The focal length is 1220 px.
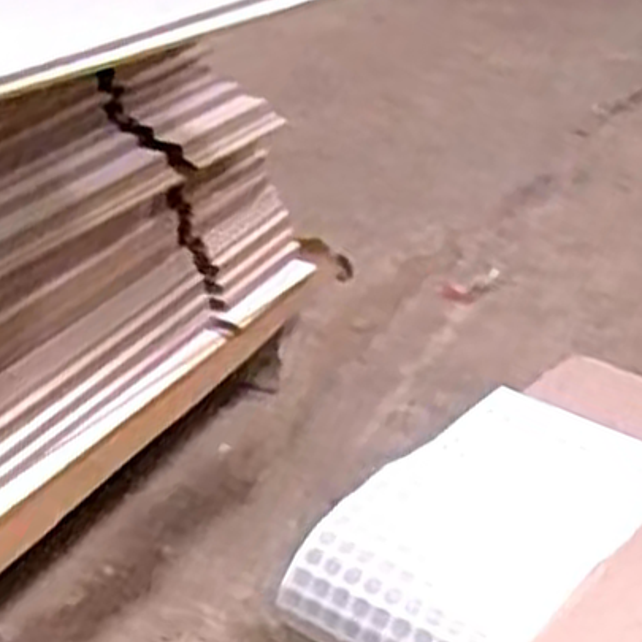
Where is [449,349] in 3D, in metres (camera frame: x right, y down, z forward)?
(0.123, 0.027, 1.172)

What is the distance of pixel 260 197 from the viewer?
102.5cm

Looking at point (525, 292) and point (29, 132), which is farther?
point (525, 292)

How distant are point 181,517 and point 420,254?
0.549 metres

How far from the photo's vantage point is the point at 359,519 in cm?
61.1

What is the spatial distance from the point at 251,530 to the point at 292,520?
3.3cm

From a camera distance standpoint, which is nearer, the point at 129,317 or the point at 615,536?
the point at 615,536

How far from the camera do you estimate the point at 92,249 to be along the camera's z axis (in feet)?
2.750

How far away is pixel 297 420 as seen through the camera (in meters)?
1.066

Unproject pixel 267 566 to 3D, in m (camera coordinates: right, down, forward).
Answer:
(-0.039, 0.178, 0.881)

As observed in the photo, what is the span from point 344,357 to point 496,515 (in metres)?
0.556

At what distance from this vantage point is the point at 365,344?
1200mm

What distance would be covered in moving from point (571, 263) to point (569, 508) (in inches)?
30.37

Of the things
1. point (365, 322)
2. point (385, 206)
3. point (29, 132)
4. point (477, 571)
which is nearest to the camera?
point (477, 571)

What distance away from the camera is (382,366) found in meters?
1.154

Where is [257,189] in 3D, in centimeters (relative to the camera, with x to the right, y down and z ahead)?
(-5.1, -10.7, 101.8)

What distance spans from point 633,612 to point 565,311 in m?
0.702

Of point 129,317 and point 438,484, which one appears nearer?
point 438,484

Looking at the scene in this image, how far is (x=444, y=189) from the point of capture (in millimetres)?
1554

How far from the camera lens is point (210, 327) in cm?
95.0

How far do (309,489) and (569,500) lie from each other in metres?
0.371

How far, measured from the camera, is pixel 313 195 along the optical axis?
1.555m

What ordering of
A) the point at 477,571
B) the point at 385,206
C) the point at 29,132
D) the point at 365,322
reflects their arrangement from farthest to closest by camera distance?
the point at 385,206
the point at 365,322
the point at 29,132
the point at 477,571
